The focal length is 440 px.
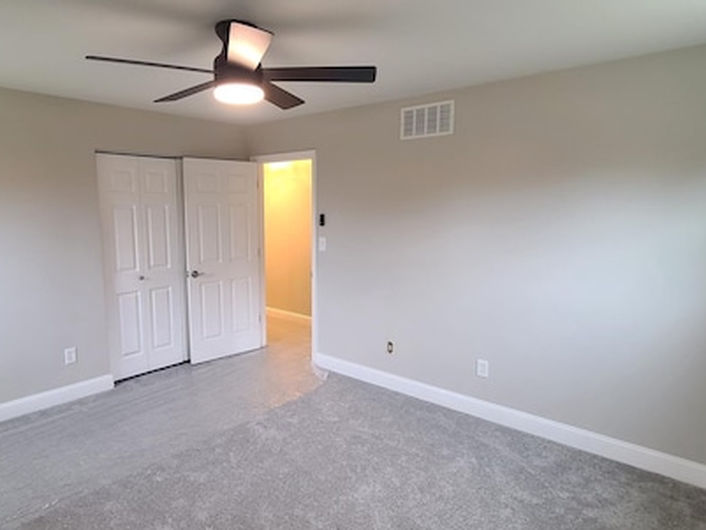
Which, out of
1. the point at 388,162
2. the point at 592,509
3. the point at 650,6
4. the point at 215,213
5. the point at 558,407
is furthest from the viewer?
the point at 215,213

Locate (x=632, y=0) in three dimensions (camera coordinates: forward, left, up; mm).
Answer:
(1960, -1147, 1097)

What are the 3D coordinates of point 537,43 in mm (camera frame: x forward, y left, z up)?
(2424, -950, 1163)

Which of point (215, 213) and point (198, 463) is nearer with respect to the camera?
point (198, 463)

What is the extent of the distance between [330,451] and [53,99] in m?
3.29

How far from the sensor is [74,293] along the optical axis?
3.41 m

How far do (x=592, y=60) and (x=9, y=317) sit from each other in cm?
427

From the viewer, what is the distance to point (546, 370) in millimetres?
3136

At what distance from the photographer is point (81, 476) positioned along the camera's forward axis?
245 cm

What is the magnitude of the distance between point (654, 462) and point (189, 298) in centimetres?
382

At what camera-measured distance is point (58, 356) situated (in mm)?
3336

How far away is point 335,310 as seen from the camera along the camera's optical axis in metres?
4.22

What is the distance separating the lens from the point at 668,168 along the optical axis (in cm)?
263

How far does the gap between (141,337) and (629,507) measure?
12.5 ft

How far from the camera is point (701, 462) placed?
2664mm

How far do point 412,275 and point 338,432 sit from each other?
137cm

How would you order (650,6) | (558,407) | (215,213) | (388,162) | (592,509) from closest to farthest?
1. (650,6)
2. (592,509)
3. (558,407)
4. (388,162)
5. (215,213)

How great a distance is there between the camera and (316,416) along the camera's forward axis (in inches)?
130

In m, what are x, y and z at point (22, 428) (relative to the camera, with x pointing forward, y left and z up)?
(2.94, 2.39, -1.18)

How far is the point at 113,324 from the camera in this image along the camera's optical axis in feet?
12.3

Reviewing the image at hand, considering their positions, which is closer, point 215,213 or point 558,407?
point 558,407

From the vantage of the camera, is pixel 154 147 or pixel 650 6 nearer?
pixel 650 6

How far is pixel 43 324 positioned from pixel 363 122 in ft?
10.1
